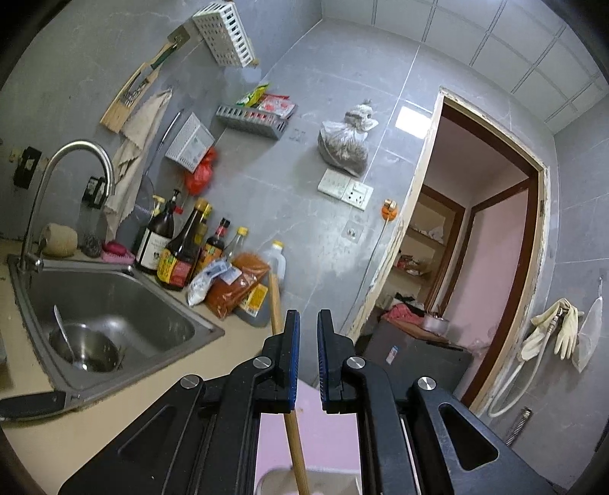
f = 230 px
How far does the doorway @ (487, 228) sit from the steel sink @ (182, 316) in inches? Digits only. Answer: 78.8
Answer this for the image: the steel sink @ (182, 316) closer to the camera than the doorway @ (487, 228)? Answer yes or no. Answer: Yes.
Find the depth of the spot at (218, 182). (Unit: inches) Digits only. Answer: 31.0
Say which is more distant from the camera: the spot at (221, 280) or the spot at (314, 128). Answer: spot at (314, 128)
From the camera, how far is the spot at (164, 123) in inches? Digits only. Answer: 20.2
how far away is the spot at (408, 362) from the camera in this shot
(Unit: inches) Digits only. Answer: 40.0
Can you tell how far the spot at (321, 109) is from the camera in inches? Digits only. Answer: 30.4
